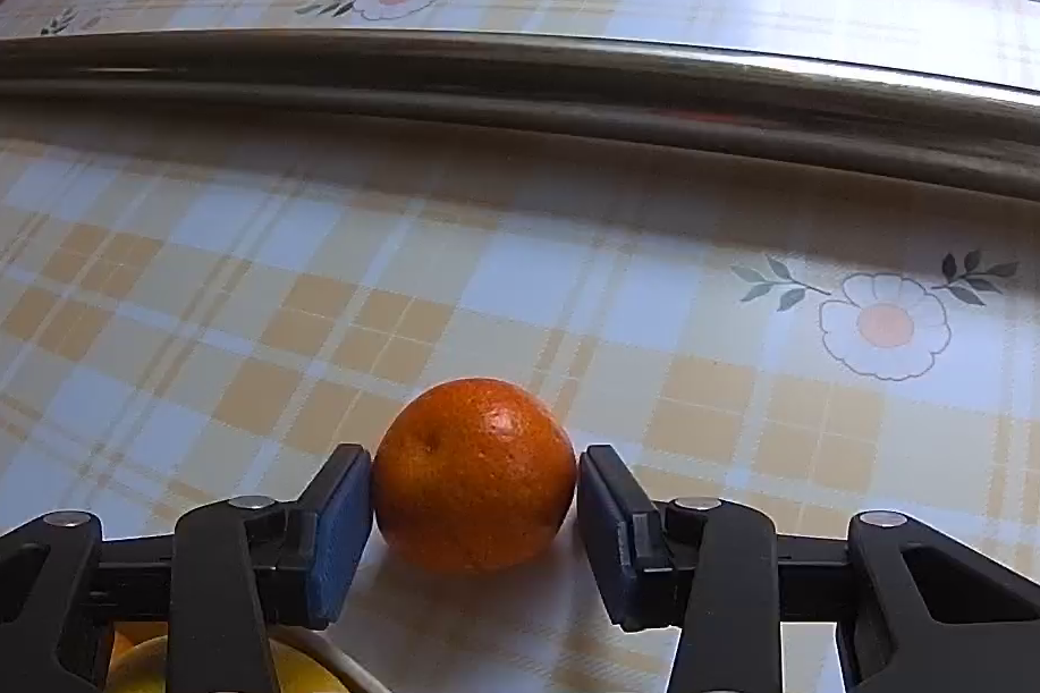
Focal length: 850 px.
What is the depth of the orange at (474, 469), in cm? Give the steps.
Actual size ~ 3.3 cm
Edge pixels: (474, 378), (474, 572)
Apparent size = 572 - 378 = 194 px
Depth = focal length * actual size / apparent size = 850 * 3.3 / 194 = 14.5 cm
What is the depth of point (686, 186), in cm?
21.8
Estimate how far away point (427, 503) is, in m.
0.133
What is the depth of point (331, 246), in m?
0.236
